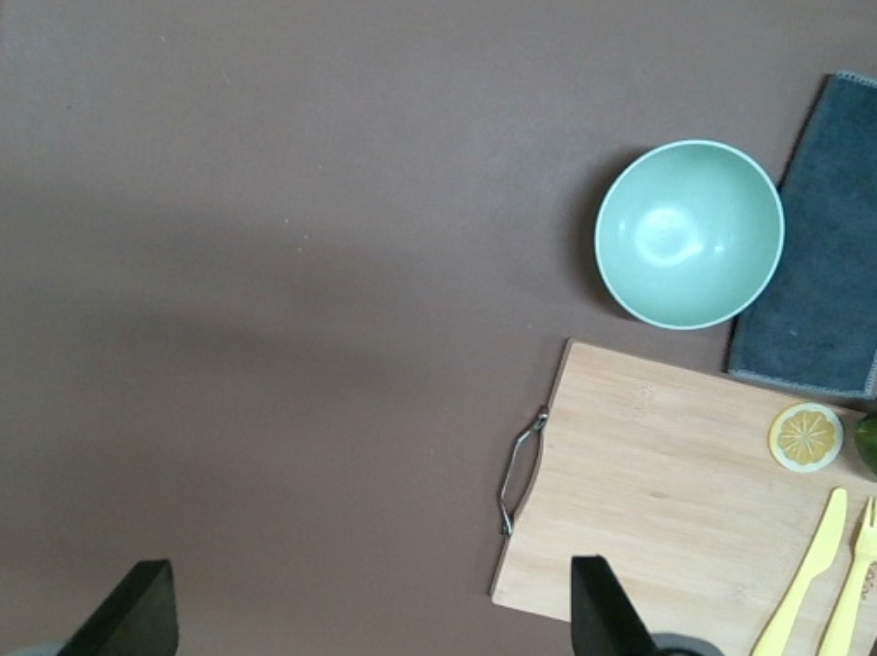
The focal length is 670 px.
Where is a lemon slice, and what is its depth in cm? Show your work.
Location: (806, 432)
Endpoints: (768, 437), (843, 437)
Size in pixels = 843 - 768 = 75 px
Real size: about 5.9 cm
Depth = focal length * real size / size in pixels = 670 * 5.9 / 75 = 52.7 cm
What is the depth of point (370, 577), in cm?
57.8
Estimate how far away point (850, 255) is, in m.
0.52
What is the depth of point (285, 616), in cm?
58.7
